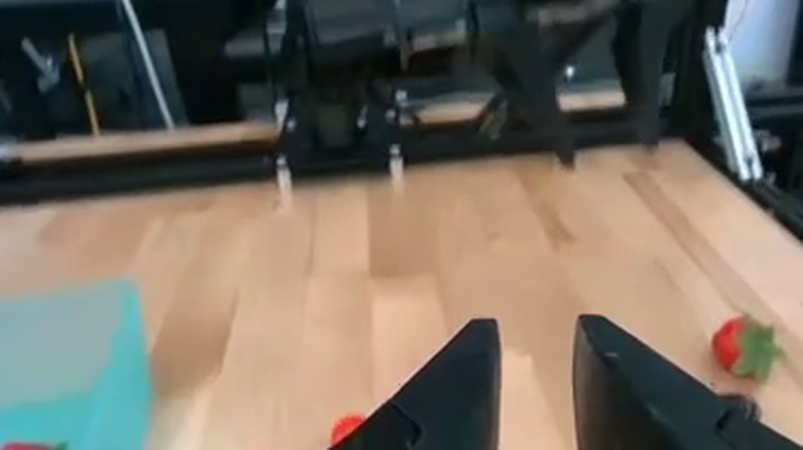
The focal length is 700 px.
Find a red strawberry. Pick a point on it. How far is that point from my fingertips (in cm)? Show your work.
Where the fingertips would meet: at (540, 350), depth ~ 11.0 cm
Red strawberry: at (743, 339), depth ~ 39.5 cm
Ahead = object depth - fingertip depth = 39.5 - 11.0 = 28.5 cm
Right of the fingertips ~ 14.2 cm
Down from the fingertips ~ 4.4 cm
Total distance = sqrt(ahead**2 + right**2 + down**2) = sqrt(28.5**2 + 14.2**2 + 4.4**2) = 32.1 cm
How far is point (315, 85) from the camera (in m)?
0.65
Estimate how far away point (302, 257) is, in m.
0.54
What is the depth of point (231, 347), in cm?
44.5
